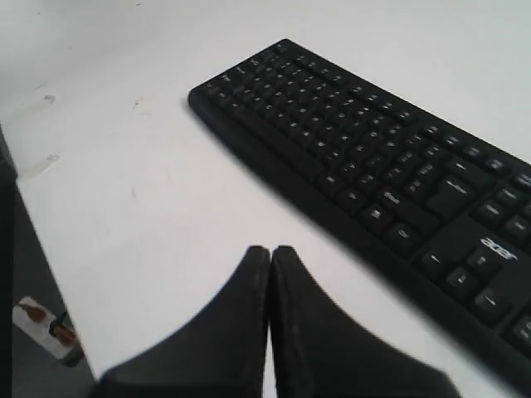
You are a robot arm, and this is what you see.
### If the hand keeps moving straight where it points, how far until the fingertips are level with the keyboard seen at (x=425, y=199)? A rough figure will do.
Around 17 cm forward.

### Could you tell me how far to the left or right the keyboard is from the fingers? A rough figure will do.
Should be 11 cm right.

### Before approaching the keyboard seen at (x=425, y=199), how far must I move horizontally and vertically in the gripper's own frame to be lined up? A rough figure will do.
It's 11 cm right and 4 cm down.

